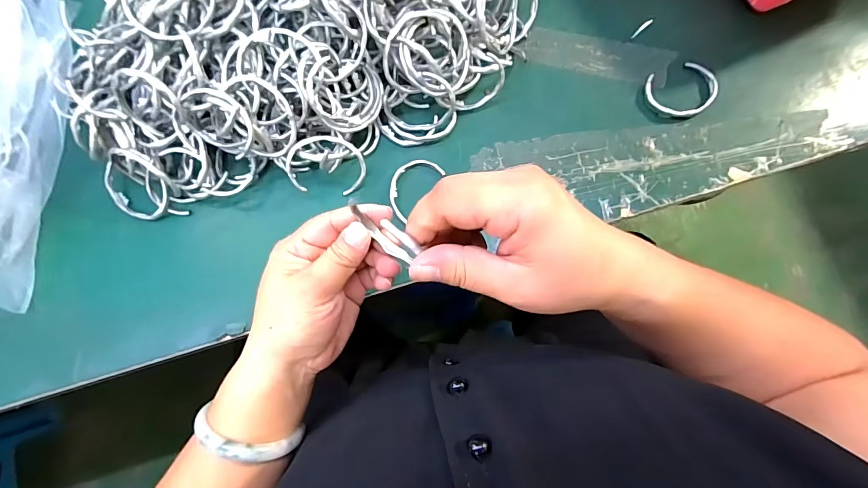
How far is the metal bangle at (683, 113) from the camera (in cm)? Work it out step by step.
Endpoints: (643, 90), (718, 90)
Real size: about 7.3 cm
Size in the image = 718 - 643 = 75 px
Focal length: about 390 px
Distance = focal length * real size / size in the image = 390 * 7.3 / 75 = 38.0 cm
